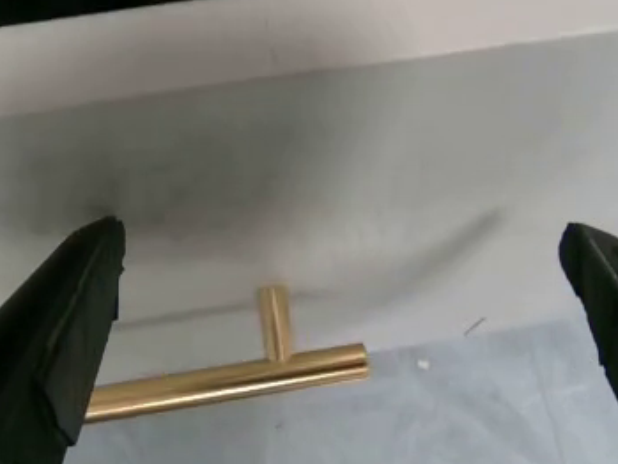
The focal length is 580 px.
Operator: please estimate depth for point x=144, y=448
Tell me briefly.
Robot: Estimated at 253 millimeters.
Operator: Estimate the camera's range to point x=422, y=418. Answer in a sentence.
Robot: It's roughly 256 millimeters from the lens.
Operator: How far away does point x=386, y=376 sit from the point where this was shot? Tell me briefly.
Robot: Roughly 263 millimeters from the viewpoint.
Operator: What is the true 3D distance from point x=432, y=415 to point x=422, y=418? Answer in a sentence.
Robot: They're about 5 millimeters apart.
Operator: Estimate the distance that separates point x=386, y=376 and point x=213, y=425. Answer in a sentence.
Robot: They're about 81 millimeters apart.
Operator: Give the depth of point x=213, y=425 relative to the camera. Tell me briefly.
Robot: 255 millimeters, roughly.
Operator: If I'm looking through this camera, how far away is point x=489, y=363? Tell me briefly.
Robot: About 264 millimeters.
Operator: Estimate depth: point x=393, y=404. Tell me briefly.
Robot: 258 millimeters, roughly.
